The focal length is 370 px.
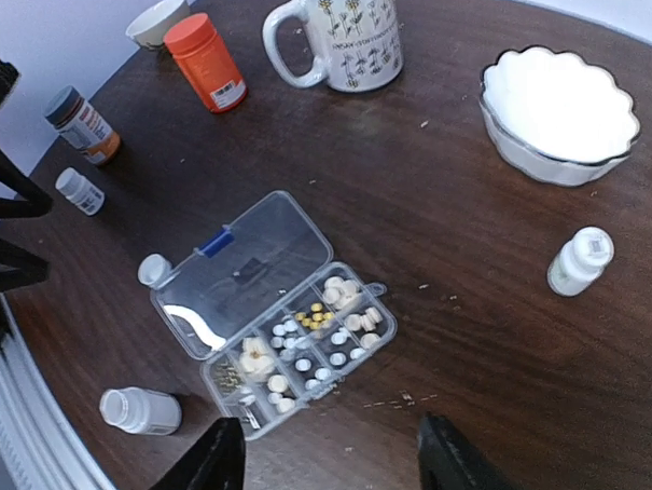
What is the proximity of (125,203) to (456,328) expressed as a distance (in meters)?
0.354

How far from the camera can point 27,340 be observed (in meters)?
0.318

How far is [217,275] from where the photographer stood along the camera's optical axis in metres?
0.282

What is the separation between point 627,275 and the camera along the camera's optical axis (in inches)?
7.98

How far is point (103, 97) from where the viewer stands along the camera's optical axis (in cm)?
51.7

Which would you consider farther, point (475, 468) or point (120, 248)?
point (120, 248)

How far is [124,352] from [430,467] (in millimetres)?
287

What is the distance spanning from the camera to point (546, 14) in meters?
0.350

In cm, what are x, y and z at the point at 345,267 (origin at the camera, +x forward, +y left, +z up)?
(25.1, -1.3, -1.5)

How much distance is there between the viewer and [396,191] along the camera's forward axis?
283mm

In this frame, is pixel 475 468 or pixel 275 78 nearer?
pixel 475 468

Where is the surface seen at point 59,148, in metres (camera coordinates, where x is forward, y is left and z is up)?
(0.487, 0.447, 0.160)

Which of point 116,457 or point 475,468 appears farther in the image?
point 116,457

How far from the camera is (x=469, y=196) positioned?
265mm

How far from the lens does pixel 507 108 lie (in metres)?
0.276

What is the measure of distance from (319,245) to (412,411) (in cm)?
13.8

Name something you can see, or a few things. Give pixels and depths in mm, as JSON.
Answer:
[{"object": "orange bottle", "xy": [205, 62], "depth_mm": 326}]

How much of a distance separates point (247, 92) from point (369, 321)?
11.87 inches
